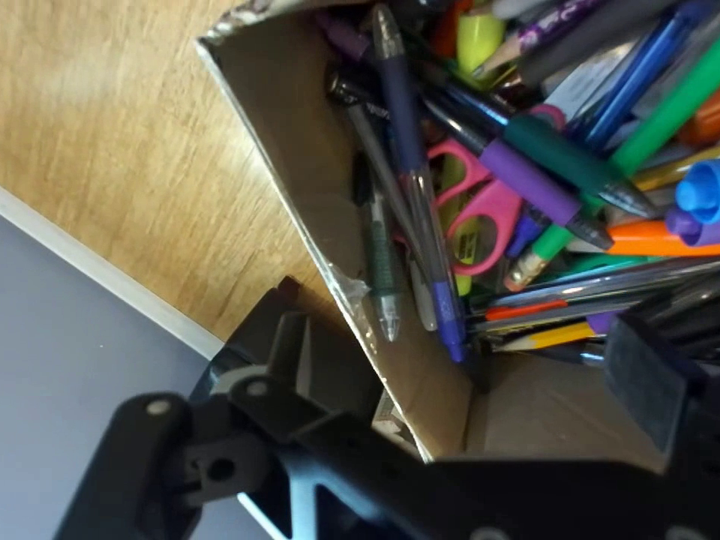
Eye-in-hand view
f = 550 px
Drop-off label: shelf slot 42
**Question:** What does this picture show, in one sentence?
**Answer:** It shows a cardboard box full of pens, pencils and other writing tools, with a dark gripper reaching in at the bottom.

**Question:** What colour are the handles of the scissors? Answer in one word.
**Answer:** Pink

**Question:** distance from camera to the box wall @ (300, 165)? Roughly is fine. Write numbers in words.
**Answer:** One hundred ninety-two millimetres

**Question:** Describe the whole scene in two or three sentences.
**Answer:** An open cardboard box on a wood-grain surface holds a jumble of pens, pencils, markers and a pair of scissors. Black gripper parts fill the bottom of the view. A plain grey area with a pale edge lies at the lower left.

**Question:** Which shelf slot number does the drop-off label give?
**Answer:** Shelf slot 42

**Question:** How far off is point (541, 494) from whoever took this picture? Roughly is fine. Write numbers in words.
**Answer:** Eighty-seven millimetres

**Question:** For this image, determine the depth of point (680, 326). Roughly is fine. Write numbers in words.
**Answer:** Two hundred fourteen millimetres

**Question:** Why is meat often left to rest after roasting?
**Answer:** Resting lets the juices settle back through the meat so less is lost when it is cut.

